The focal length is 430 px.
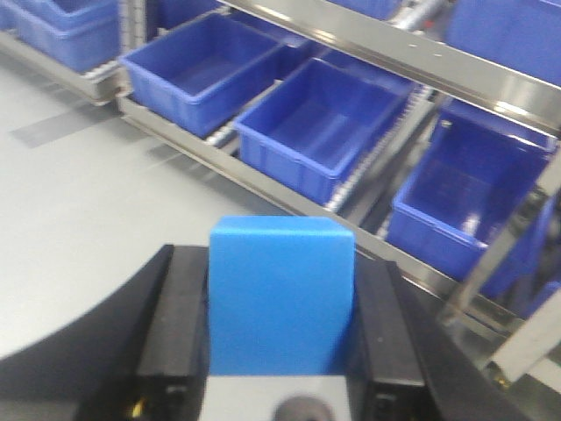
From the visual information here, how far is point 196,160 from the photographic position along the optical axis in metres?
1.473

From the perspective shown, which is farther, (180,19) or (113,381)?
(180,19)

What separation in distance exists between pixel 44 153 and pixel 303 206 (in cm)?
89.8

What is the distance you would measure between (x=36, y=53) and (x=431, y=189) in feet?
4.893

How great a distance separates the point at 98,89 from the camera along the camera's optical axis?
1569 mm

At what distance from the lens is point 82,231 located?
4.149ft

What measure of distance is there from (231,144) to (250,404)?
2.548 feet

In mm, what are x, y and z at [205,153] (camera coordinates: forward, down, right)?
(1418, -126, -207)

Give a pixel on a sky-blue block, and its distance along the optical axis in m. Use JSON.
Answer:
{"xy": [280, 294], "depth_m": 0.108}

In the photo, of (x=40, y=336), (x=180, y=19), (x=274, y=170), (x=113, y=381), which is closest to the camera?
(x=113, y=381)

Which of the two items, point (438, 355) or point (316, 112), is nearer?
point (438, 355)

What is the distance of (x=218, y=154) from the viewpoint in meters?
1.382

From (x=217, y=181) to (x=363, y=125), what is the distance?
549mm

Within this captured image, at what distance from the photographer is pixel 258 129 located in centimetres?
136.9

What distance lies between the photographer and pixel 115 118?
5.638 ft

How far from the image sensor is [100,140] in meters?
1.591

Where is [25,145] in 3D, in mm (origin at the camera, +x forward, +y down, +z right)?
(1499, -159, -829)

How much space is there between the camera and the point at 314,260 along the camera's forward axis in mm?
106
